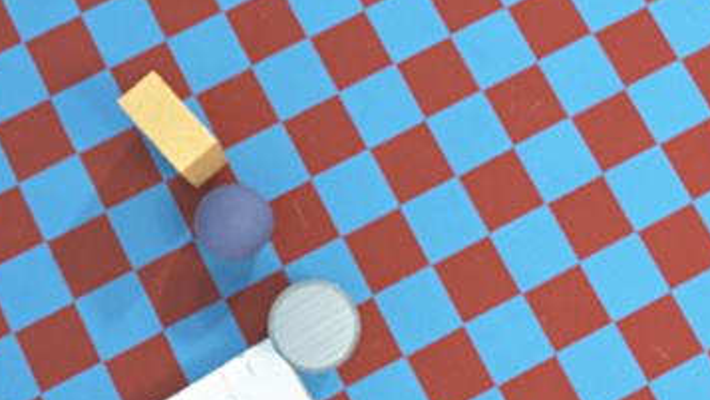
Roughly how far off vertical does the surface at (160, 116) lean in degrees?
Approximately 90°

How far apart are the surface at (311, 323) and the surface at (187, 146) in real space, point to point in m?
Approximately 0.167 metres

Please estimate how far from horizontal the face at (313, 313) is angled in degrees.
Approximately 0°

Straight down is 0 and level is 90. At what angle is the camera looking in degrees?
Approximately 8°

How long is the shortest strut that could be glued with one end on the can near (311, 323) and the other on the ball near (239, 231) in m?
Approximately 0.039 metres

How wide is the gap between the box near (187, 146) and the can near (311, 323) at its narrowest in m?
Approximately 0.122 metres

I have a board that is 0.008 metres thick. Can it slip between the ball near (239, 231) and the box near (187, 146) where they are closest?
Yes

